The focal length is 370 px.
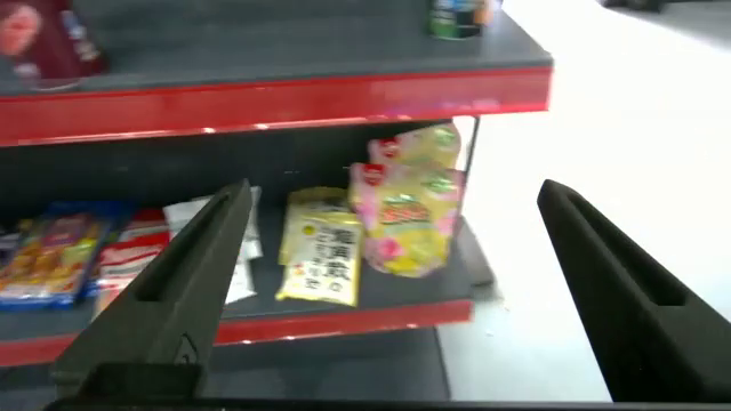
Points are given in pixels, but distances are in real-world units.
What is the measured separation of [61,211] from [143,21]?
0.505 m

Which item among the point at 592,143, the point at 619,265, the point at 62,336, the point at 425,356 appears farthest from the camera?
the point at 592,143

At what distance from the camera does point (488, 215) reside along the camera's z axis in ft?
4.589

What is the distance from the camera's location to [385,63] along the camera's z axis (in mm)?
319

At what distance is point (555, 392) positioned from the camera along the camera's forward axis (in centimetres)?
100.1

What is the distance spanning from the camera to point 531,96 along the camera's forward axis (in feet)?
1.100

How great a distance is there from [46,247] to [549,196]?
0.846 metres

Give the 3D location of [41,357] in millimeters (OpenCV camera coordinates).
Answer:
(-521, 241, 603)

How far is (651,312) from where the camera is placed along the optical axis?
0.248ft

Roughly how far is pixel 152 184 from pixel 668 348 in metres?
0.848

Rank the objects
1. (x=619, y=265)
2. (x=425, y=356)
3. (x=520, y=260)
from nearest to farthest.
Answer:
1. (x=619, y=265)
2. (x=425, y=356)
3. (x=520, y=260)

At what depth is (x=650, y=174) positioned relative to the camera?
159.3cm

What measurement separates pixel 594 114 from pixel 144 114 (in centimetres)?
201.4

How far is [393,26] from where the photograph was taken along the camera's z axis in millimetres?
386

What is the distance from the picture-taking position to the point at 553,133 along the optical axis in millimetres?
1727

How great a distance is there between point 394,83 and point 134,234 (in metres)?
0.624

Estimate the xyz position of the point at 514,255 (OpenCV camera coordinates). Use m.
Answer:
(0.502, 0.165, 1.292)

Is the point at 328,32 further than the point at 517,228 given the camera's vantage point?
No

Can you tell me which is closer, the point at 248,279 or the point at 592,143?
the point at 248,279

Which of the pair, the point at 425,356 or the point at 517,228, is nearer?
the point at 425,356

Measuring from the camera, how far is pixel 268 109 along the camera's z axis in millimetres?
314

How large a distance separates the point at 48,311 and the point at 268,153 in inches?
17.64

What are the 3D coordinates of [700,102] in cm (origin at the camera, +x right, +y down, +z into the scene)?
(167.9, -53.1, 191.5)
